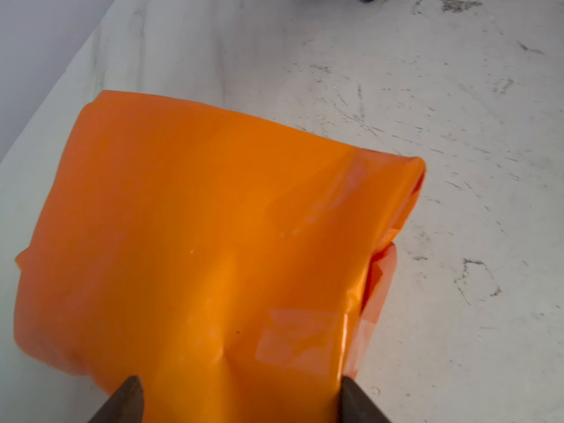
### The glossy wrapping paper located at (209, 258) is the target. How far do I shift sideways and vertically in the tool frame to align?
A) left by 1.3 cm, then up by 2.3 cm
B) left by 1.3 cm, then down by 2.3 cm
A) left by 1.3 cm, then up by 2.3 cm

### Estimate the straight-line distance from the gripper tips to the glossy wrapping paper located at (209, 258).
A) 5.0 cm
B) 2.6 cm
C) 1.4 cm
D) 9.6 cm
A) 5.0 cm

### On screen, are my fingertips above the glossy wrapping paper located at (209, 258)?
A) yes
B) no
B) no

